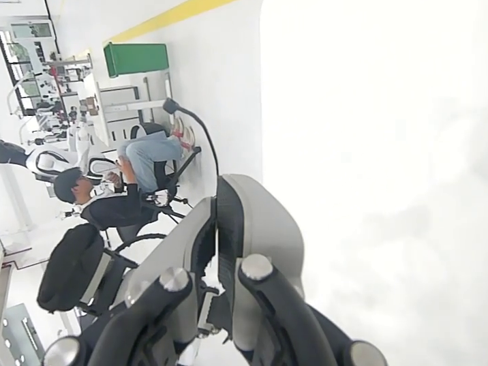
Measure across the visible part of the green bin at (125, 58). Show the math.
Physical size ≈ 48.6 cm
Opposite edges: (105, 61), (166, 52)
Size in the image = √((166 − 105)² + (61 − 52)²) = 62 px
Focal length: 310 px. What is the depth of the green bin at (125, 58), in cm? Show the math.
Distance from the camera = focal length × physical size ÷ size in the image = 310 × 48.6 ÷ 62 = 243.0 cm
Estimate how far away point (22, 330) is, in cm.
630.1
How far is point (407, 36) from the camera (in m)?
0.268
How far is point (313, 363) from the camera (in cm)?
6.5
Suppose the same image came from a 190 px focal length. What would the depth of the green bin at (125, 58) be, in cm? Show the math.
Distance from the camera = focal length × physical size ÷ size in the image = 190 × 48.6 ÷ 62 = 148.9 cm
